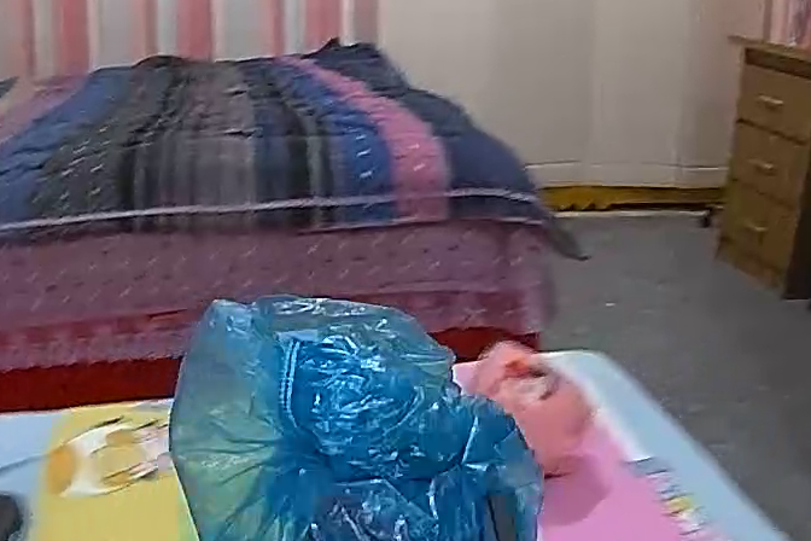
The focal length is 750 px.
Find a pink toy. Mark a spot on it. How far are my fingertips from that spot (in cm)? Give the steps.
Where the fingertips would meet: pixel (407, 531), depth: about 13.1 cm
Pink toy: pixel (553, 414), depth: about 44.5 cm
Ahead = object depth - fingertip depth = 44.5 - 13.1 = 31.4 cm
Right of the fingertips: about 8.8 cm
Down from the fingertips: about 1.2 cm
Straight-line distance = sqrt(ahead^2 + right^2 + down^2) = sqrt(31.4^2 + 8.8^2 + 1.2^2) = 32.6 cm
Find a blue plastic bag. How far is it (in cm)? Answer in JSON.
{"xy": [325, 420], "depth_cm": 12.5}
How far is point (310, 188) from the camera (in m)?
1.140
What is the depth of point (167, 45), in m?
2.751
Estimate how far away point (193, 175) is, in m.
1.122
